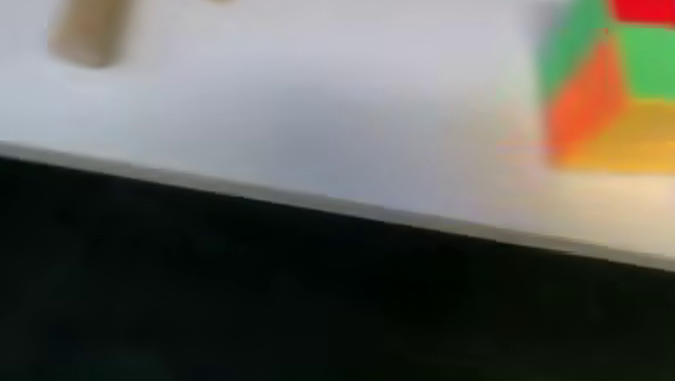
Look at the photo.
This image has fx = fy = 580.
Query: Where along the depth axis is the spot at pixel <132, 330>, counting from the camera?
Result: roughly 25.5 centimetres
Query: Depth reading at the spot at pixel <565, 288>?
Result: roughly 27.0 centimetres
Query: From this vantage point, how far off is the spot at pixel <440, 220>?
Result: roughly 18.7 centimetres
Query: Which is farther from the spot the photo was taken from, the spot at pixel <384, 39> or the spot at pixel <465, 371>?
Result: the spot at pixel <465, 371>
Query: Give an estimate of the distance between the spot at pixel <384, 39> and the spot at pixel <132, 330>.
Result: roughly 16.4 centimetres
